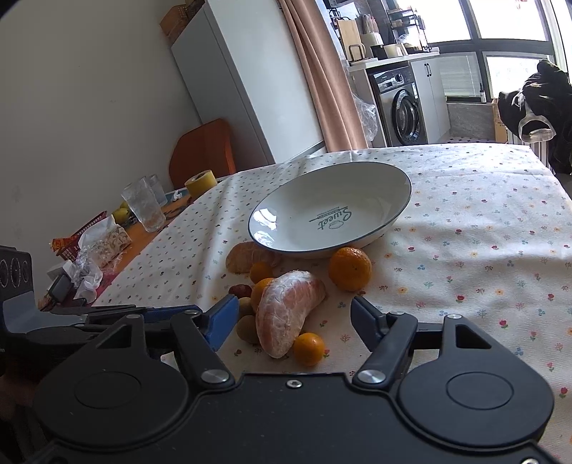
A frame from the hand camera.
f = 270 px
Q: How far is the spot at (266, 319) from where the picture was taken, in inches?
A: 6.8
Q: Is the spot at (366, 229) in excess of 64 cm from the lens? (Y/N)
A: N
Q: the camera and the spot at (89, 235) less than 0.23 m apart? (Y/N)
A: N
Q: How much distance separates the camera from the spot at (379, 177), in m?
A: 0.337
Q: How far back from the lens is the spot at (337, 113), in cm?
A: 118.0
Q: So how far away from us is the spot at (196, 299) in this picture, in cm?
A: 28.4
